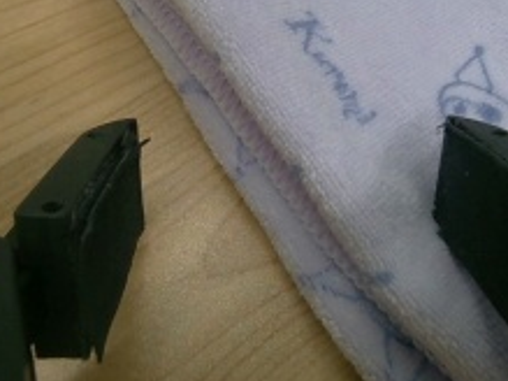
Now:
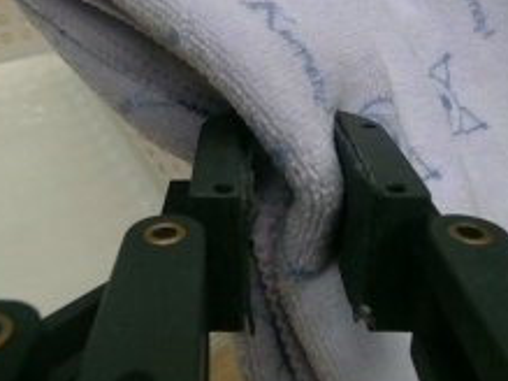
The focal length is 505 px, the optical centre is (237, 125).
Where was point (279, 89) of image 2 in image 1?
moved
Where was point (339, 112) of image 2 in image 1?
moved
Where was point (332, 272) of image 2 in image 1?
moved
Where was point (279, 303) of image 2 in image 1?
moved
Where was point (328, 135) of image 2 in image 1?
moved
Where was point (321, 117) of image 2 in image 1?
moved
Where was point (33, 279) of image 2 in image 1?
out of view
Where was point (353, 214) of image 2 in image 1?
on the gripper
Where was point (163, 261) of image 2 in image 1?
on the gripper
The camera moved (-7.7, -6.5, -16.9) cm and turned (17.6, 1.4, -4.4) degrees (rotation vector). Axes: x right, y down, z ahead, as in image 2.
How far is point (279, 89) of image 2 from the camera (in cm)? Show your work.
Match in image 1: it moved, so can't triangulate
Depth by eye ≈ 8.7 cm
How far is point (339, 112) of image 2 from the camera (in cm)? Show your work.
Match in image 1: it moved, so can't triangulate
Depth by eye ≈ 9.8 cm
